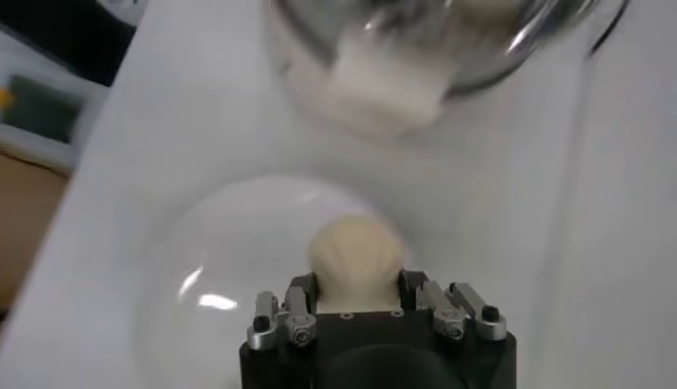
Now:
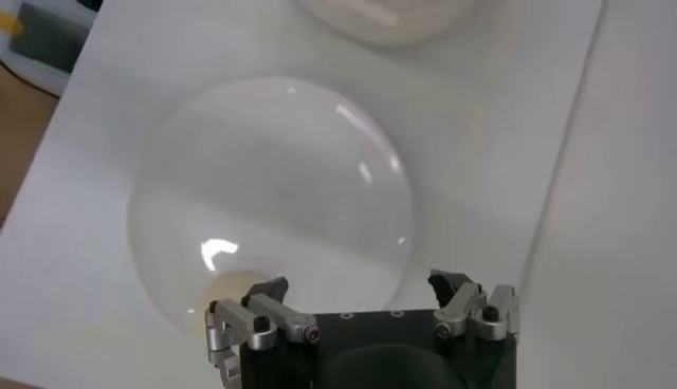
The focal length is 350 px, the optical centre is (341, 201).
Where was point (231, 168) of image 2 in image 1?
[223, 272]
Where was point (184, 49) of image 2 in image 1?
[176, 155]
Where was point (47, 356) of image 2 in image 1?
out of view
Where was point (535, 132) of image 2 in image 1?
[516, 215]
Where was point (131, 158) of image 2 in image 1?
[123, 267]
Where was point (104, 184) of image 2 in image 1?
[94, 296]
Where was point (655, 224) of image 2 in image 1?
[631, 296]
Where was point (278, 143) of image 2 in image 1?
[270, 244]
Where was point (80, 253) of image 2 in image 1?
[67, 370]
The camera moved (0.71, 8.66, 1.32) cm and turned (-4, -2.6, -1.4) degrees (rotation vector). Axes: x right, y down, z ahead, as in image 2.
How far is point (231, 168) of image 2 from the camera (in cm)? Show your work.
Match in image 1: (223, 272)
Lens distortion: small
With the camera's turn undone = (223, 272) rotated by (4, 2.6, 1.4) degrees = (240, 243)
Shift in y = 243 - 168 = 75 px
Pixels from centre = 243 - 201 = 42 px
Depth = (focal length * move down - pixels from centre * move ahead) / shift = (350 * 8.66 - 42 * 1.32) / 75 = (3031 - 55.44) / 75 = 2975.56 / 75 = 39.7 cm
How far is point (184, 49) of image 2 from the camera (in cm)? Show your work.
Match in image 1: (176, 155)
Lens distortion: small
With the camera's turn undone = (176, 155) rotated by (4, 2.6, 1.4) degrees = (195, 127)
Shift in y = 127 - 49 = 78 px
Pixels from centre = 127 - 201 = -74 px
Depth = (focal length * move down - pixels from centre * move ahead) / shift = (350 * 8.66 - (-74) * 1.32) / 78 = (3031 - (-97.68)) / 78 = 3128.68 / 78 = 40.1 cm
